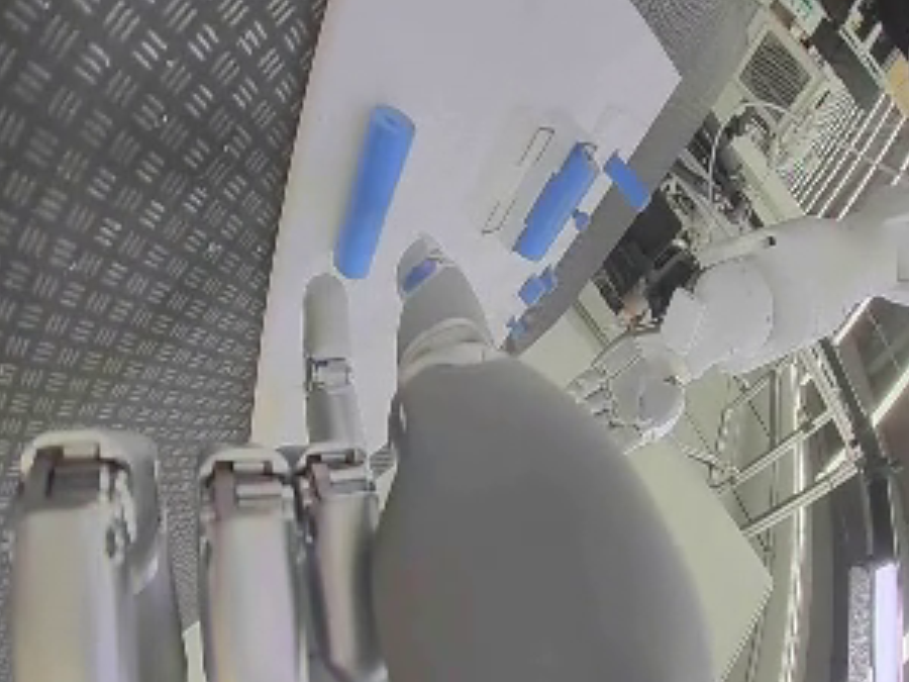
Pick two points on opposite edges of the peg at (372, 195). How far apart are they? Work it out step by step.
Physical size ~ 5.0 cm
Edge pixels: (353, 276), (393, 111)
Size in the image = sqrt((393 - 353)**2 + (276 - 111)**2) = 170 px
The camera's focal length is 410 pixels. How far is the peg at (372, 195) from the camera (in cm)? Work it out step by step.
Depth = focal length * physical size / size in the image = 410 * 5.0 / 170 = 12.1 cm
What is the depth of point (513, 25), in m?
0.13
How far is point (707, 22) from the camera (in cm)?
25.0
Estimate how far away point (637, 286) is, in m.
1.82
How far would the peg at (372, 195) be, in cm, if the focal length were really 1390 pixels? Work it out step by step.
Depth = focal length * physical size / size in the image = 1390 * 5.0 / 170 = 40.9 cm
